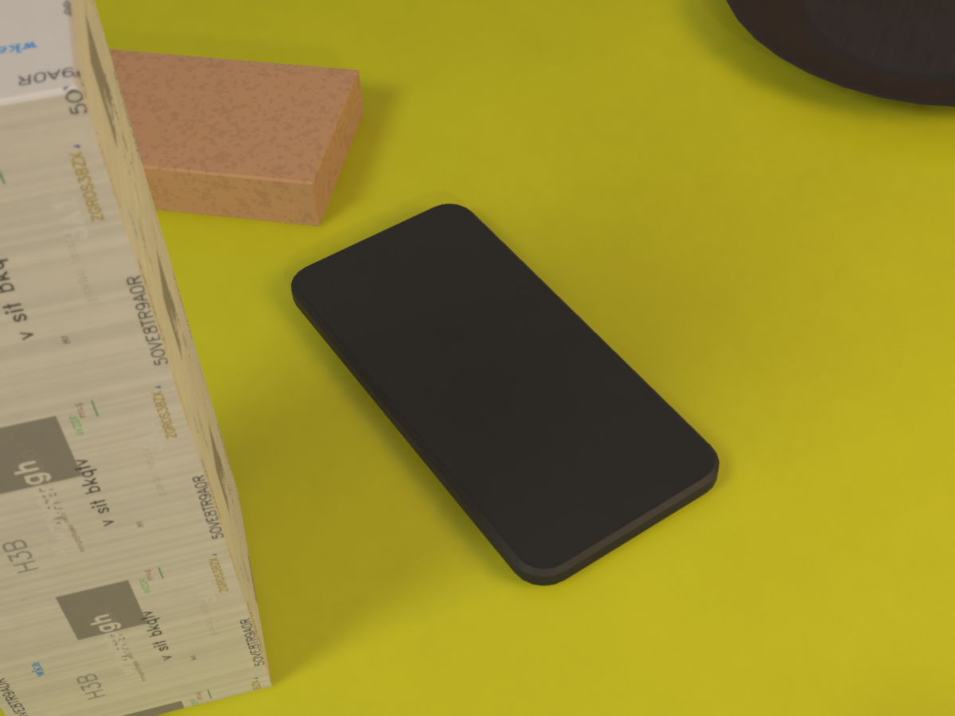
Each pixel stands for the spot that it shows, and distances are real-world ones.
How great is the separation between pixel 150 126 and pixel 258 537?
18.3 centimetres

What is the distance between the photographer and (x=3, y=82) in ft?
0.665

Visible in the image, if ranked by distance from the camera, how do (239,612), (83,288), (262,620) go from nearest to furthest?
(83,288)
(239,612)
(262,620)

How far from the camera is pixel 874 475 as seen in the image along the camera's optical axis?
393mm

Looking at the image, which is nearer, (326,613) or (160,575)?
(160,575)

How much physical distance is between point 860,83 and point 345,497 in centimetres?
26.5

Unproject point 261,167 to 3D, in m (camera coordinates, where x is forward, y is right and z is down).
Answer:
(0.466, -0.079, -0.070)

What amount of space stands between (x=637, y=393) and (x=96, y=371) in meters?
0.203

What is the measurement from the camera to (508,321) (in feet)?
1.410

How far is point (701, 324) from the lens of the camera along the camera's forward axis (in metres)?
0.437

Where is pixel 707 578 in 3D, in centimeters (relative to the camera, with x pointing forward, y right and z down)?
(37.0, 6.7, 6.4)

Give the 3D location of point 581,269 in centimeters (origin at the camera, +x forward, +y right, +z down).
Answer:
(45.7, 3.7, -3.2)

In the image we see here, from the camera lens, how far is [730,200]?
1.571ft

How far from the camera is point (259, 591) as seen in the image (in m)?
0.372

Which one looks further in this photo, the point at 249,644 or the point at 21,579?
the point at 249,644

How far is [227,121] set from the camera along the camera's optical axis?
48.5 cm

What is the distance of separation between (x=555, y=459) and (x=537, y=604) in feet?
0.154

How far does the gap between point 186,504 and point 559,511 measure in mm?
130

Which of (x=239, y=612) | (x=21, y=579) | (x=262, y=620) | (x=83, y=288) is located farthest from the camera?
(x=262, y=620)

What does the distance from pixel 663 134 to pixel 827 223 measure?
77mm

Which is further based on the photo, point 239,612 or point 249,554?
point 249,554

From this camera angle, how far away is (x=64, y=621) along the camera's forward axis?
30.4cm

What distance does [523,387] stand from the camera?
0.410 metres
